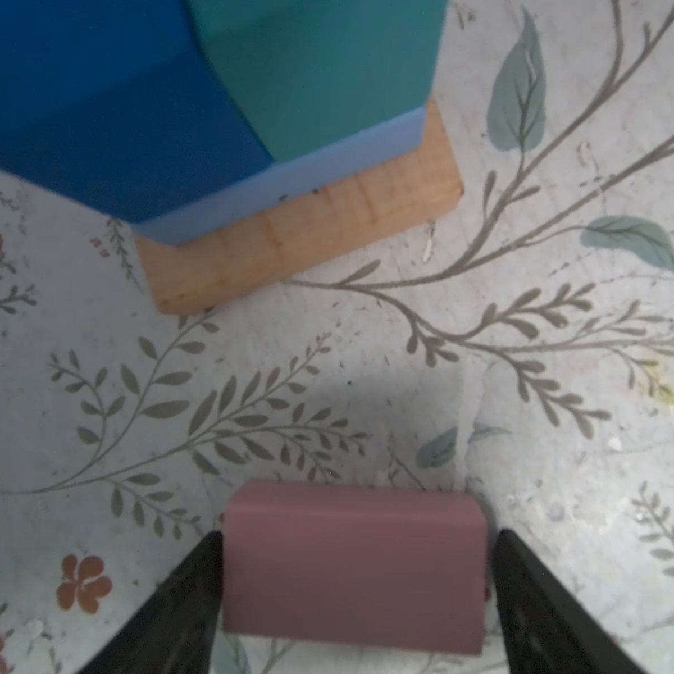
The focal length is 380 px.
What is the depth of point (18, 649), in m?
0.109
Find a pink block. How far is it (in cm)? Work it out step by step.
Pixel: (351, 565)
Endpoints: (224, 557), (485, 575)
Span in the image = √((485 − 224)² + (575 − 557)²) = 262 px
Real span ≈ 6.0 cm
Distance = focal length × real span ÷ span in the image = 380 × 6.0 ÷ 262 = 8.7 cm
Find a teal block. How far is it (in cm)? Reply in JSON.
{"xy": [321, 68], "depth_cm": 5.0}
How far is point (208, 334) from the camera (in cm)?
10.3
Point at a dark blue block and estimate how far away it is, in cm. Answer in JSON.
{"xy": [96, 108], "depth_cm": 4.4}
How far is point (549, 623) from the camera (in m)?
0.068
